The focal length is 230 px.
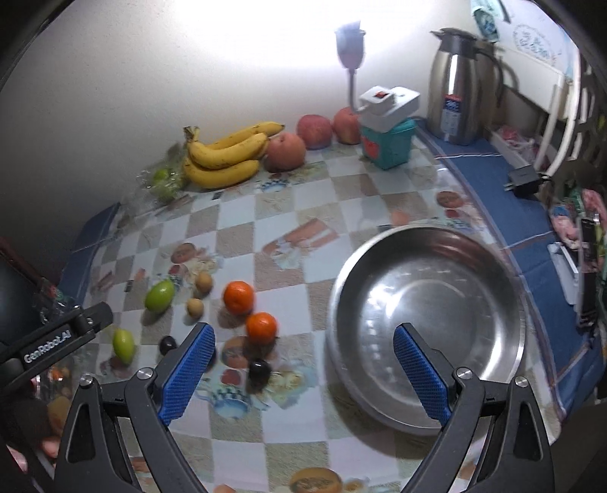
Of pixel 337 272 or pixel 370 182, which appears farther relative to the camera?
pixel 370 182

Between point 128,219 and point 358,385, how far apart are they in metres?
0.607

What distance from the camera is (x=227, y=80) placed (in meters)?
0.365

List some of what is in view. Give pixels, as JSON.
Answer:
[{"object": "steel bowl", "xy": [508, 288]}]

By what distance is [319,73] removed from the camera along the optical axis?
0.375 m

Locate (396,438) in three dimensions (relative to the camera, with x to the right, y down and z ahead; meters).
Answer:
(0.095, 0.178, 0.169)

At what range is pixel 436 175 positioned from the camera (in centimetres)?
34.1

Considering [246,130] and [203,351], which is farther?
[246,130]

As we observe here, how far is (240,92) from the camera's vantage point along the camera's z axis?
0.392m

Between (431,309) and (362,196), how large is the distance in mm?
197

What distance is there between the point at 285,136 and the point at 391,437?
18.27 inches

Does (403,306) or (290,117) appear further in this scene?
(290,117)

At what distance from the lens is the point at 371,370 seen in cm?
21.5

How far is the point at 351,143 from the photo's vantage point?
42.3 centimetres

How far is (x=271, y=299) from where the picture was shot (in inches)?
11.13

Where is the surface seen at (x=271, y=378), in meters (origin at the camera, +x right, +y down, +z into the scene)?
(-0.033, 0.128, 0.231)

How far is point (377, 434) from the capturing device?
17.7cm

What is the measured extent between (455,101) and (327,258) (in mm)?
427
